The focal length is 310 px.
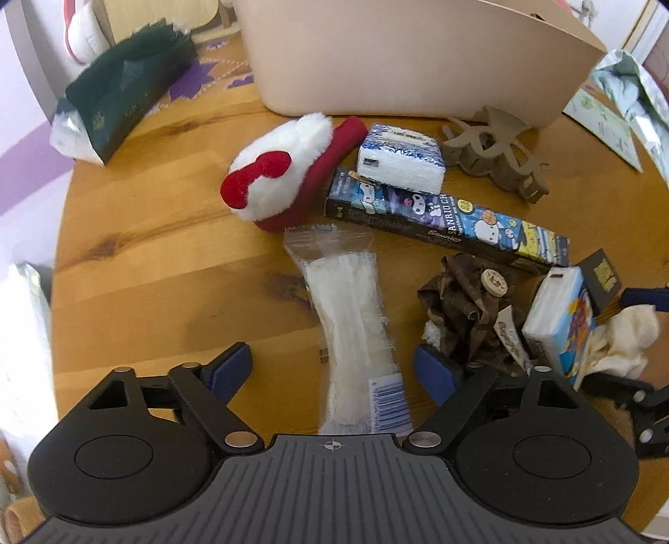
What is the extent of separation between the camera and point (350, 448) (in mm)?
59

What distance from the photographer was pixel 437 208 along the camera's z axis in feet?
0.554

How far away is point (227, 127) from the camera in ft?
0.717

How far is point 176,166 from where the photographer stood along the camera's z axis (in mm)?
205

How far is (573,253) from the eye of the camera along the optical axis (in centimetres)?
19.1

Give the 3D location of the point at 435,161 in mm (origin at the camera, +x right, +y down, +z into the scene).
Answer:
(53, -60, 152)

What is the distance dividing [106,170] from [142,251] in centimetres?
10.4

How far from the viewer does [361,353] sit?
0.470ft

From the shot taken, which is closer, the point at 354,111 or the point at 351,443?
the point at 351,443

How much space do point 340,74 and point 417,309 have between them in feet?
0.513

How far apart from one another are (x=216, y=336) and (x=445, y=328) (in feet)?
0.397

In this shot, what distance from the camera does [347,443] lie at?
61 millimetres

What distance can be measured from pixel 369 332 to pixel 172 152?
0.201m

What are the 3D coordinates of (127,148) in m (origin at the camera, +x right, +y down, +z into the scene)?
(-0.182, -0.111, 0.213)

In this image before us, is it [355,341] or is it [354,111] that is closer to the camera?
[355,341]

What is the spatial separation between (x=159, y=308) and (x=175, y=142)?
138 millimetres

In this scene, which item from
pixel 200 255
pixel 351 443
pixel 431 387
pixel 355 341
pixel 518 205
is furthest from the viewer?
pixel 518 205

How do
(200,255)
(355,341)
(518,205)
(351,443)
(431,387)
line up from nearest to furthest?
(351,443), (431,387), (355,341), (200,255), (518,205)

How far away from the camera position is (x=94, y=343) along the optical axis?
0.520ft

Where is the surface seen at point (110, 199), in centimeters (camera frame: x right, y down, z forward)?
(-17.8, -6.0, 19.5)

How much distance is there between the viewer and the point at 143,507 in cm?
3.5

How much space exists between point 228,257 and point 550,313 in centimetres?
18.1
